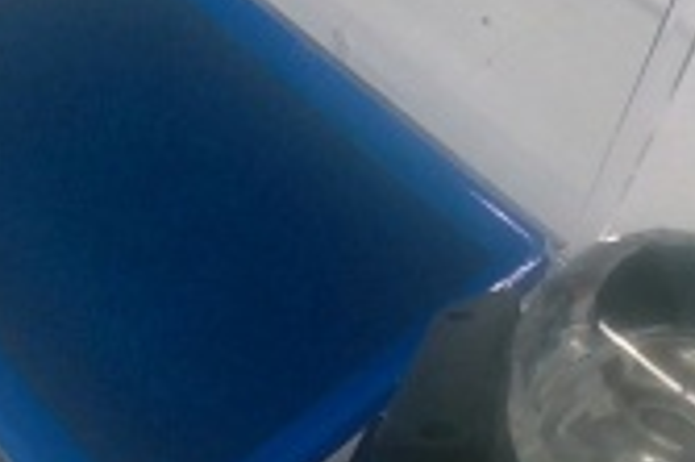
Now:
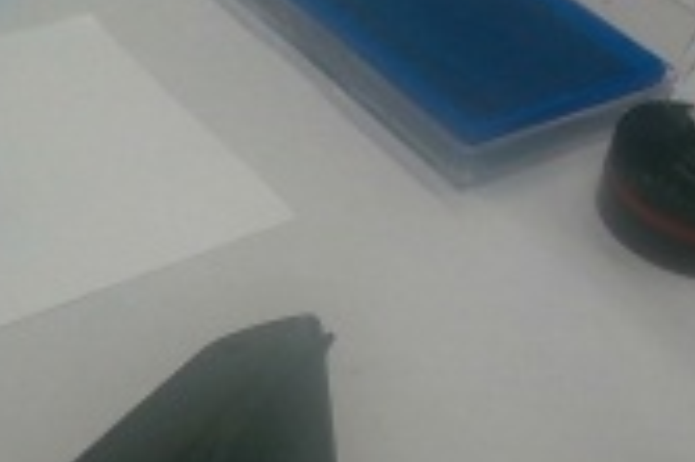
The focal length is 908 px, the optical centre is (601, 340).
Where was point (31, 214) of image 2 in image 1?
out of view
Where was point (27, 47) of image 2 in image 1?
out of view
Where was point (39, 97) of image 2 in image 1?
out of view
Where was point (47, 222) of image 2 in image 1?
out of view
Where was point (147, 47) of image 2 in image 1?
out of view
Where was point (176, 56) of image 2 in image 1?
out of view
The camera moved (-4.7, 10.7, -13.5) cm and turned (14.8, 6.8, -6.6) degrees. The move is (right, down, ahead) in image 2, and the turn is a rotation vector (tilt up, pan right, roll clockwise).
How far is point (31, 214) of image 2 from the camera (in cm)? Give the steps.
Same point in image 1: out of view, so can't triangulate
Depth by eye ≈ 19.9 cm
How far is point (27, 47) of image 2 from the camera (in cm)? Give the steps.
Same point in image 1: out of view, so can't triangulate
Depth by eye ≈ 23.9 cm
